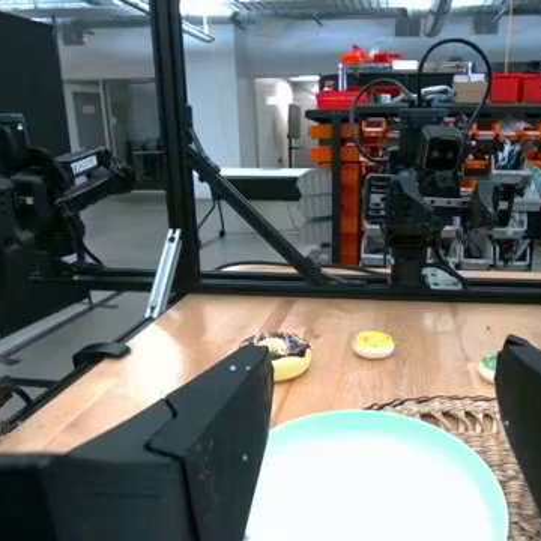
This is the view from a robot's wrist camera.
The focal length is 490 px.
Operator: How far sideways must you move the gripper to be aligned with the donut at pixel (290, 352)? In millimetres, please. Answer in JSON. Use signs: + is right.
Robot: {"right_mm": -61}
